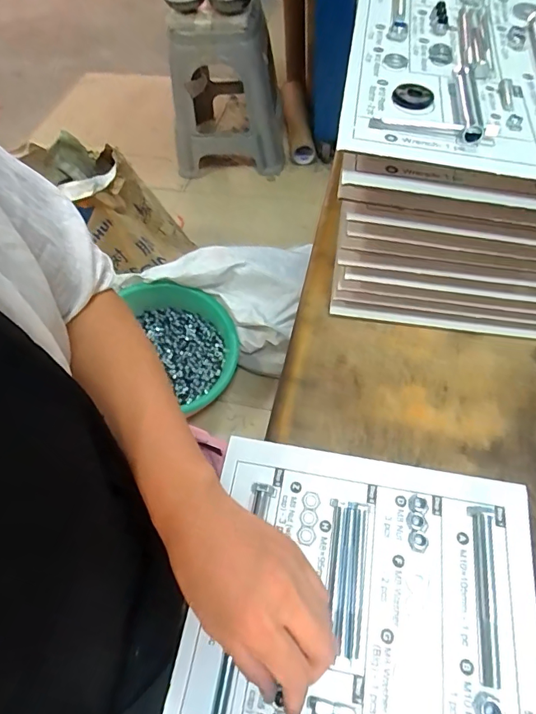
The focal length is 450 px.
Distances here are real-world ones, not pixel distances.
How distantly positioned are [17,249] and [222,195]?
146.9 centimetres

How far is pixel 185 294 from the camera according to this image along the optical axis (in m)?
1.131

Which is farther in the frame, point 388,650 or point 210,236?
point 210,236

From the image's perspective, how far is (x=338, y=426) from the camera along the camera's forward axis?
40.3 cm

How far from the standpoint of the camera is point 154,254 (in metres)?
1.136

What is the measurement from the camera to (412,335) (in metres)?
0.439

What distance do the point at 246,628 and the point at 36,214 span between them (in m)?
0.297

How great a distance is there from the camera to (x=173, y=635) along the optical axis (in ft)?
1.190

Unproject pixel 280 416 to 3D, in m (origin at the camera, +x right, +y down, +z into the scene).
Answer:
(0.012, 0.053, 0.404)

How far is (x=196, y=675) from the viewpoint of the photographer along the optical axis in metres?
0.312

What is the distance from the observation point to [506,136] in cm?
31.3

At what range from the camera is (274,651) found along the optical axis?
0.257m

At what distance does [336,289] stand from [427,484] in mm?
188

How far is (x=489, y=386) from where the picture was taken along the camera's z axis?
1.331 feet

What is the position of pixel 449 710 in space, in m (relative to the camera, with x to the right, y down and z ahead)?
(0.116, 0.226, 0.296)

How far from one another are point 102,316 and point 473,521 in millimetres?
335

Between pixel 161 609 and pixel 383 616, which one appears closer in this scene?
pixel 383 616

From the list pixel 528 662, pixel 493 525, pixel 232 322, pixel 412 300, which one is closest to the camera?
pixel 528 662

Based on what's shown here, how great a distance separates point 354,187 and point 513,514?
10.83 inches

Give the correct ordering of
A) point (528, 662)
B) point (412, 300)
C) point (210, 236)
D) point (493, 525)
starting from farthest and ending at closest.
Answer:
point (210, 236)
point (412, 300)
point (493, 525)
point (528, 662)

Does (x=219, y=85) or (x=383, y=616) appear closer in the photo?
(x=383, y=616)

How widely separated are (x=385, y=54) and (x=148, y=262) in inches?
34.22

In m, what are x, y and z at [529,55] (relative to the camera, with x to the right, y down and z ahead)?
(0.230, -0.266, 0.378)
